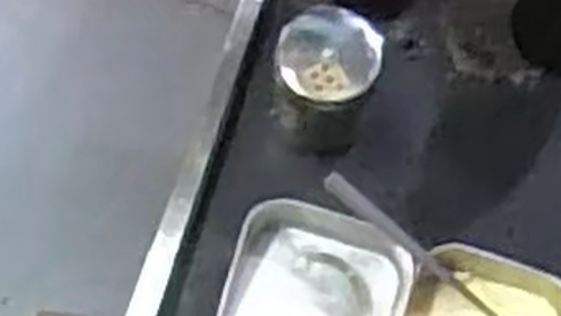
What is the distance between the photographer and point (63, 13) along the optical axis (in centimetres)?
164.6

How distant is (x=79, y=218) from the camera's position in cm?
166.2

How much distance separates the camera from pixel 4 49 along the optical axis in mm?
1688

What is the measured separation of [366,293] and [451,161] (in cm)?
11.1

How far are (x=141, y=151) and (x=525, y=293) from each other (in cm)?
93.0

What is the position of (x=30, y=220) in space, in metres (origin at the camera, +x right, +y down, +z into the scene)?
(-0.361, 0.090, 1.695)

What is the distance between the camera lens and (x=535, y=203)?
0.798 m

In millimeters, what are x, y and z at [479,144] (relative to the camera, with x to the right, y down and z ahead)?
(134, -9, 810)

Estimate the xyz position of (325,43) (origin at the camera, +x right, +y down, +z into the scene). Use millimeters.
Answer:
(26, -68, 704)

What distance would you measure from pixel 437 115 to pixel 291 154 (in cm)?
11.0

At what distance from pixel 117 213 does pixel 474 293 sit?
3.096ft

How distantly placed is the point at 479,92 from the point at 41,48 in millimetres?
974

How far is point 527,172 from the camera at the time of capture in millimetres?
804

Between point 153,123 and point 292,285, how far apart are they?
34.13 inches

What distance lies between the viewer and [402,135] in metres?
0.811

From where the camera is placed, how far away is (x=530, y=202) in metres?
0.800

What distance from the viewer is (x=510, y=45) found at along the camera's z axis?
823 mm

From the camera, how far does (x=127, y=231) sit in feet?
5.354
